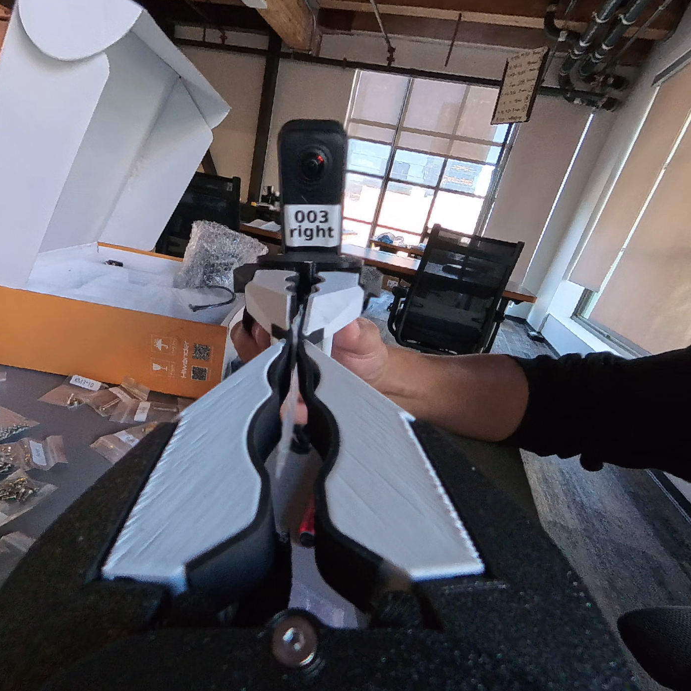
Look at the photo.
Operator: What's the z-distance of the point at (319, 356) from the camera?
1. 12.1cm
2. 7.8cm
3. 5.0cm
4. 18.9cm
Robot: 1
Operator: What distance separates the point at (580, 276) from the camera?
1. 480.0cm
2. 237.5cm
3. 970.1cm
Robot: 1
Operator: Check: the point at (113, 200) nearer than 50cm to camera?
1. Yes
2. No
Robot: 2
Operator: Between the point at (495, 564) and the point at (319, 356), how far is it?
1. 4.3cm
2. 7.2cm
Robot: 2
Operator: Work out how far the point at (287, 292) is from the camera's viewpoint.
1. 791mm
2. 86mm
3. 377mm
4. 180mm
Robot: 4
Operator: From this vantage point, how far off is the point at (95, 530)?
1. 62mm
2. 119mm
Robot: 1
